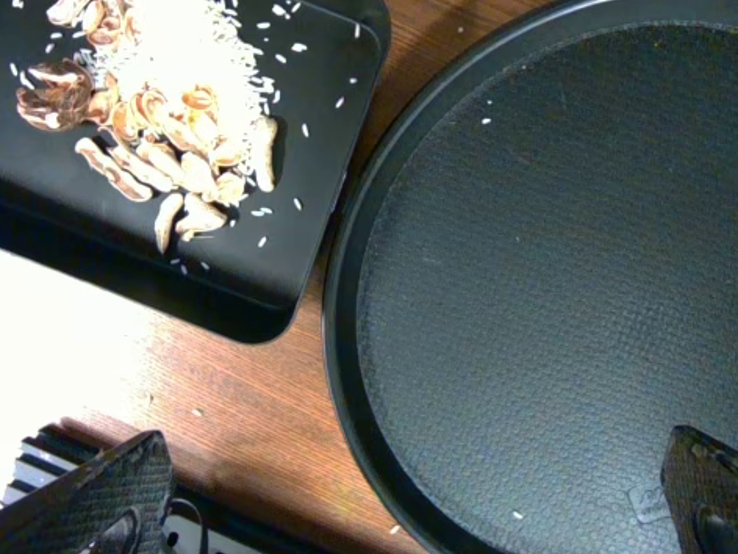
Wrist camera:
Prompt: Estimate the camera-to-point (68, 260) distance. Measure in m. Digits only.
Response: 0.307

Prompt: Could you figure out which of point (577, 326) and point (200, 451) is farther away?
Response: point (200, 451)

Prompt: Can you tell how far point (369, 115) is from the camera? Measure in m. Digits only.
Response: 0.283

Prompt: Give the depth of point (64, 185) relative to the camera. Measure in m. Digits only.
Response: 0.319

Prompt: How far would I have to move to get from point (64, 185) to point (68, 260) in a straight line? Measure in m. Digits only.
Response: 0.047

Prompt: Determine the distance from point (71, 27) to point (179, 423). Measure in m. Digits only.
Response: 0.240

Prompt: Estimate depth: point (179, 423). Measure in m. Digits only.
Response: 0.338

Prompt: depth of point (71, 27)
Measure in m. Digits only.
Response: 0.299

